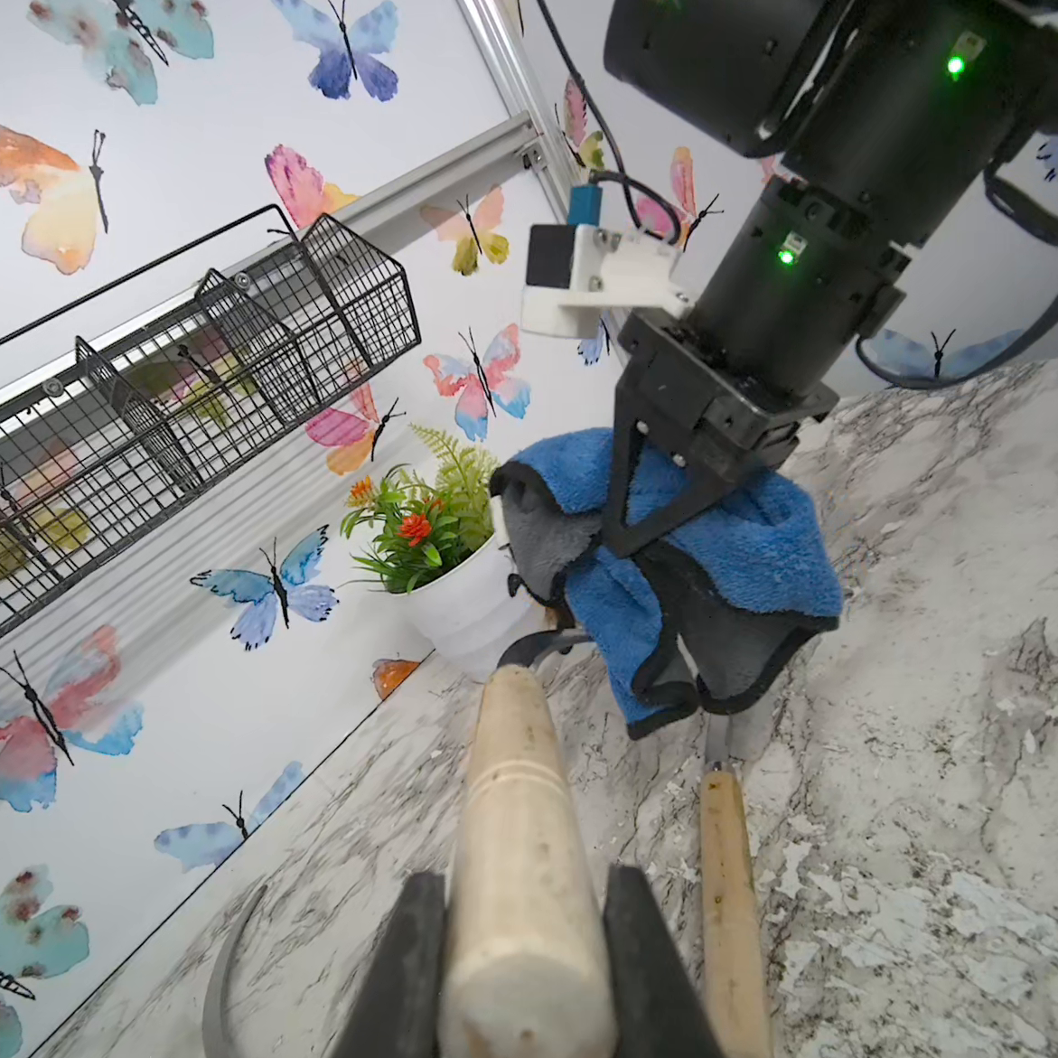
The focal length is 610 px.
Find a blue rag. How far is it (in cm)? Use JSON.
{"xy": [732, 589], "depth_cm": 24.3}
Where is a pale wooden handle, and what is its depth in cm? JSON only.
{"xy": [738, 1010], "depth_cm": 23.4}
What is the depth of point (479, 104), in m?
0.711
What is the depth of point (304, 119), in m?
0.608
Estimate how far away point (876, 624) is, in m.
0.371
